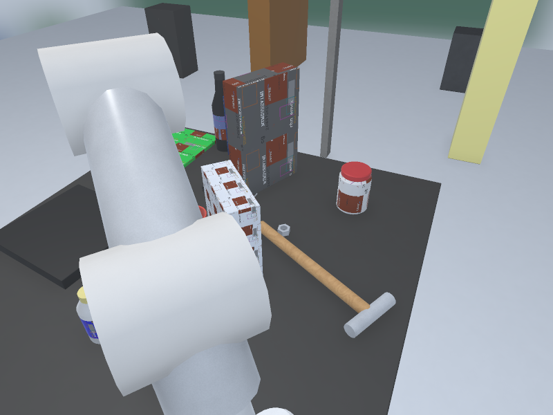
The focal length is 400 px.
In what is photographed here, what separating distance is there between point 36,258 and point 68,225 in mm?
107

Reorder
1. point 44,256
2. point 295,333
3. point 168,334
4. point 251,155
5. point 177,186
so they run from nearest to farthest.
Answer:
1. point 168,334
2. point 177,186
3. point 295,333
4. point 44,256
5. point 251,155

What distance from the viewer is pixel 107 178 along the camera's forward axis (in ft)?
0.835

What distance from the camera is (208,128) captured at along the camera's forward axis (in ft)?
9.159

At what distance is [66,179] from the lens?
2.289 meters

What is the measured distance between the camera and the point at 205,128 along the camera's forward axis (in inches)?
109.92

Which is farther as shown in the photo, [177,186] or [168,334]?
[177,186]

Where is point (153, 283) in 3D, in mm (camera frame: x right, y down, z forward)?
(-64, 39, 206)

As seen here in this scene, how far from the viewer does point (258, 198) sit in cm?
101.6

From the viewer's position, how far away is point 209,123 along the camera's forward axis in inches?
112.30

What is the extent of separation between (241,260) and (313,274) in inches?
23.00

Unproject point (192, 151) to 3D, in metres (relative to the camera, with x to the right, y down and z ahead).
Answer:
(-0.251, -0.168, 1.192)

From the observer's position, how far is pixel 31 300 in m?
0.761

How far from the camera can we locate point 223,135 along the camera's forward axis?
3.853 ft

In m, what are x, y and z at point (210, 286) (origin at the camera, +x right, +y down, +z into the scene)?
(-0.035, 0.042, 0.213)

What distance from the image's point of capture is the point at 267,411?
28.9 cm

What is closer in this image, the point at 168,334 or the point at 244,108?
the point at 168,334

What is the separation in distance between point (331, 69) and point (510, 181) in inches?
46.61

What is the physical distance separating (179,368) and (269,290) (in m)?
0.564

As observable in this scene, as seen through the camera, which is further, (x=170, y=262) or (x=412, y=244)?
(x=412, y=244)

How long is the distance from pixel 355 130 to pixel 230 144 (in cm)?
194.3

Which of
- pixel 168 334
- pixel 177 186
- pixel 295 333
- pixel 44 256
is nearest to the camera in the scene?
pixel 168 334

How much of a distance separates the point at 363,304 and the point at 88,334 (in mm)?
477
